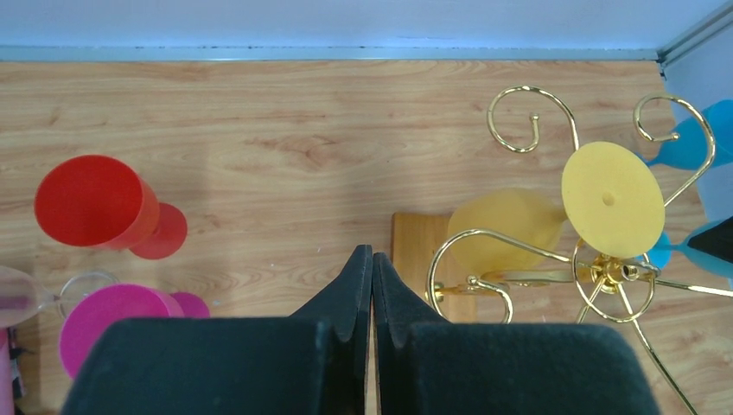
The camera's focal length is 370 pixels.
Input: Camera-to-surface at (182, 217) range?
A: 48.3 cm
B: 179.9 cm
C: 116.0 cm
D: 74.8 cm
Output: A: 48.3 cm
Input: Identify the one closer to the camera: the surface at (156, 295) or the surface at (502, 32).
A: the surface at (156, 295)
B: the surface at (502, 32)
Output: A: the surface at (156, 295)
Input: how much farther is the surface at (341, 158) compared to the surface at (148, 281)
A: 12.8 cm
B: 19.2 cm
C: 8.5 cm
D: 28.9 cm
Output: C: 8.5 cm
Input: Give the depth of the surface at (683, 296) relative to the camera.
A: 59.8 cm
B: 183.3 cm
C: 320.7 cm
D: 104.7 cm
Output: A: 59.8 cm
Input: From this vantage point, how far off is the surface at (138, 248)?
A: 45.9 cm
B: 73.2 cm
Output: A: 45.9 cm
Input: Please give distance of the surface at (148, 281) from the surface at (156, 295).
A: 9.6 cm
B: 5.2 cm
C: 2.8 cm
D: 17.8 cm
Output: D: 17.8 cm
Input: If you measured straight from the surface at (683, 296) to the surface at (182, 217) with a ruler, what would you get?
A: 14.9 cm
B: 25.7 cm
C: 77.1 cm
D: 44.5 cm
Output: C: 77.1 cm
